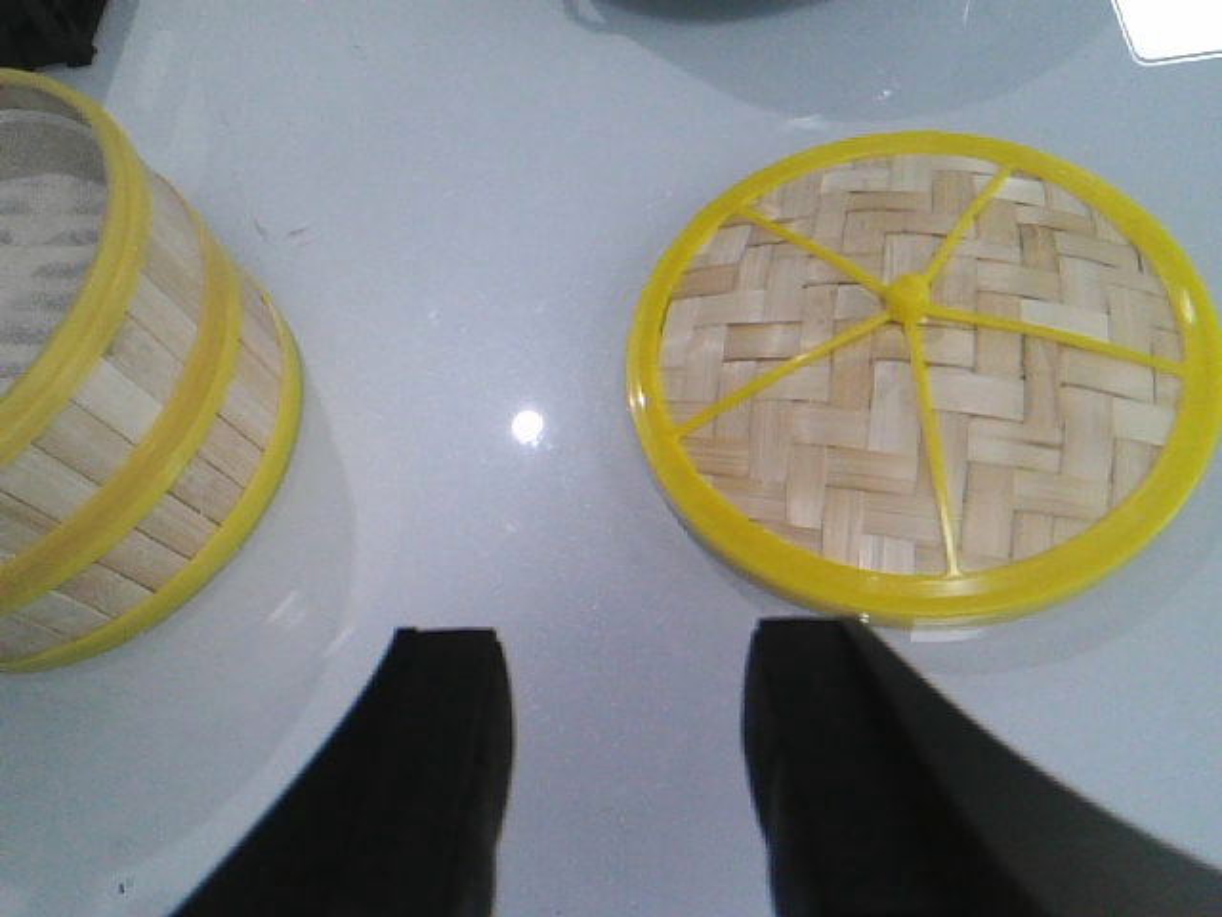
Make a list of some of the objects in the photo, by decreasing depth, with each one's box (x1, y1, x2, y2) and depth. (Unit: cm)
- woven bamboo basket: [0, 71, 300, 671], 34.2 cm
- round woven bamboo lid: [628, 132, 1222, 623], 33.9 cm
- black plastic object: [743, 619, 1222, 917], 8.2 cm
- black plastic object: [178, 630, 514, 917], 7.8 cm

